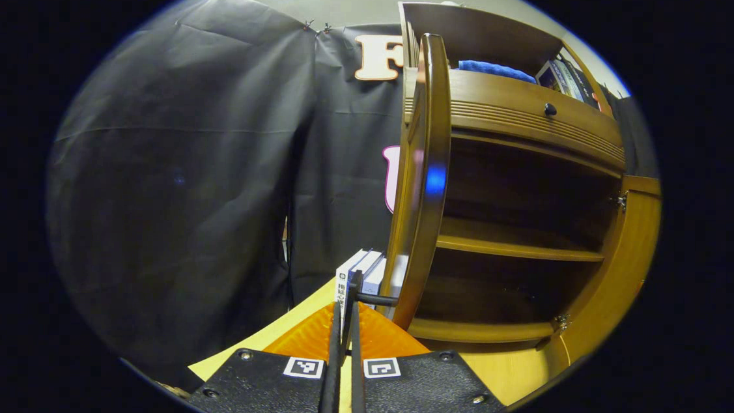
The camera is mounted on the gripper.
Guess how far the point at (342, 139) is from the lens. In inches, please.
roughly 16.8 inches
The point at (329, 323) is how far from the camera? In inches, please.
roughly 3.6 inches
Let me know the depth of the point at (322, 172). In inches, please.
roughly 16.8 inches
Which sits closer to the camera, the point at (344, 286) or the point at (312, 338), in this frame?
the point at (312, 338)
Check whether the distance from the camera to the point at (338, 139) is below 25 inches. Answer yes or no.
yes
